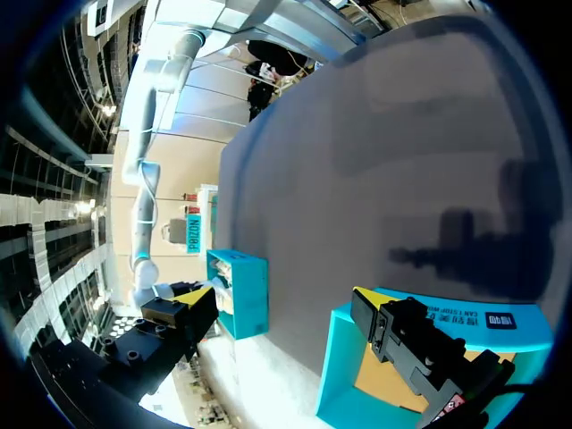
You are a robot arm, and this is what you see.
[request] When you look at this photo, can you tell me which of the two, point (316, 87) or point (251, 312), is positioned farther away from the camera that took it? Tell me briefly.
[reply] Point (251, 312).
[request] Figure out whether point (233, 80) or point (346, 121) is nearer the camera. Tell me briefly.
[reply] Point (346, 121) sits closer.
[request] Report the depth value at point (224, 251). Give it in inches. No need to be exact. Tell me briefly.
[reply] Point (224, 251) sits about 33 in away.
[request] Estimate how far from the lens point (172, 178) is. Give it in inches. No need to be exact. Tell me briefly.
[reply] 79 in, roughly.
